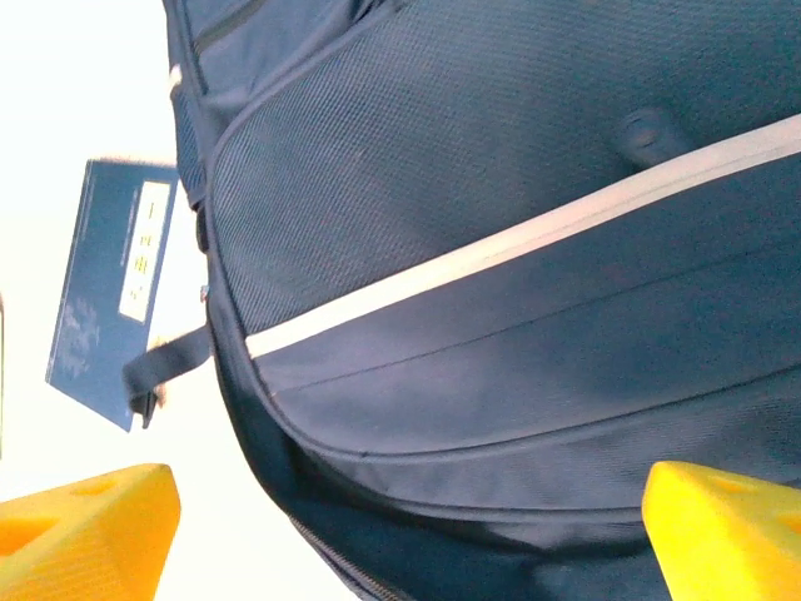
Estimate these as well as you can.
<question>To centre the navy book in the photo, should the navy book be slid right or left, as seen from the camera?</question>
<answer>Right.</answer>
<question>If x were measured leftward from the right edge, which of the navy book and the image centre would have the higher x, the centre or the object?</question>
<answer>The object.</answer>
